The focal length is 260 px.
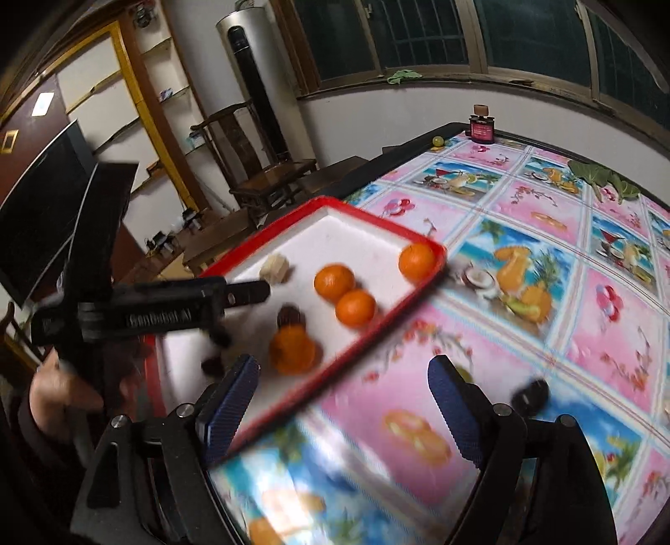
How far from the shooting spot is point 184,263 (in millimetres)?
1024

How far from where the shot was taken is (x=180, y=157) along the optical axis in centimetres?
141.0

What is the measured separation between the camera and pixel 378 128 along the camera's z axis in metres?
1.45

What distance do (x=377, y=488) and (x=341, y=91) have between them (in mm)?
1938

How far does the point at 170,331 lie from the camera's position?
10.8cm

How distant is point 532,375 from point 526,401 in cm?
3.7

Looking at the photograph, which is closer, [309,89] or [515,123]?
[515,123]

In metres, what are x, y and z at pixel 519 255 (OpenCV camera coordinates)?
(0.190, -0.035, 0.227)

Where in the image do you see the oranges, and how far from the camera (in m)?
(334, 282), 0.220 m

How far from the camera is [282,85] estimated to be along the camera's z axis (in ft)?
4.62

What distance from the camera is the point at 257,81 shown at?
1240 mm

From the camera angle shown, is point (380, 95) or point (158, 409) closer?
point (158, 409)

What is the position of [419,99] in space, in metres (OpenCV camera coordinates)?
(0.433, -1.055, 1.111)

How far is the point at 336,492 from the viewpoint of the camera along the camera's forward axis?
13.2 centimetres

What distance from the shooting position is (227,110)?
3.924 ft

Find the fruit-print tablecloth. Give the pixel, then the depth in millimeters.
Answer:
(545, 235), 233 millimeters

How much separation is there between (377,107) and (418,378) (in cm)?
167.3

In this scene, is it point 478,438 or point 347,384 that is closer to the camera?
point 478,438

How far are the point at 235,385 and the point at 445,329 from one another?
16.8 cm
